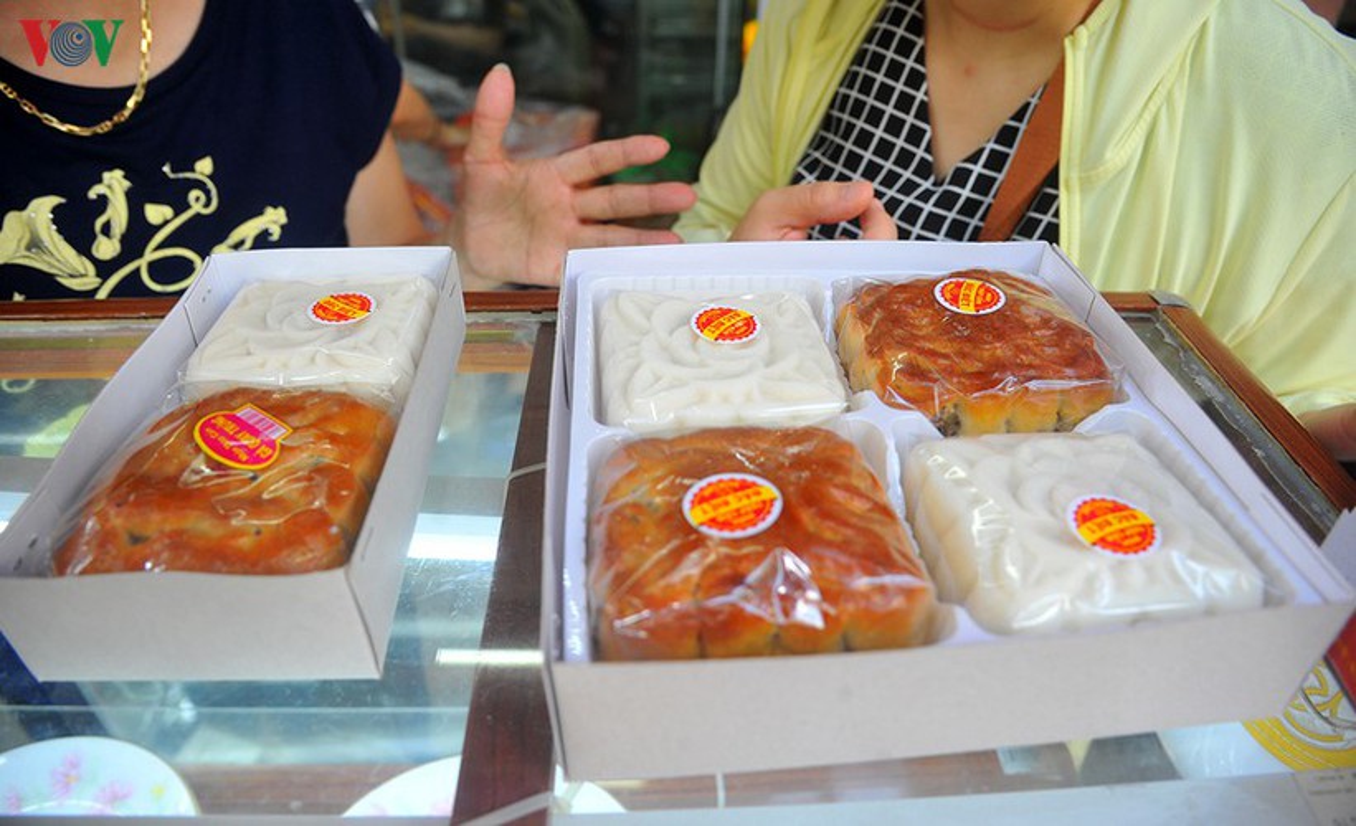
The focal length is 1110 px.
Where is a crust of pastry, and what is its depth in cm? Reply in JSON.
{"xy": [760, 574], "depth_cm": 31.0}
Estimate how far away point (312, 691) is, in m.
0.32
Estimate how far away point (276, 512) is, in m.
0.33
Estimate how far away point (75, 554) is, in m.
0.32
